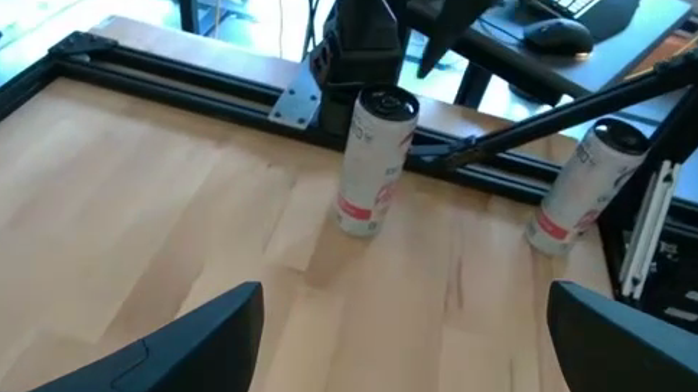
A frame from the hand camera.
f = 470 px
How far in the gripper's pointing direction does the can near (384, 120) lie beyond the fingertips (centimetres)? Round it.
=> 30
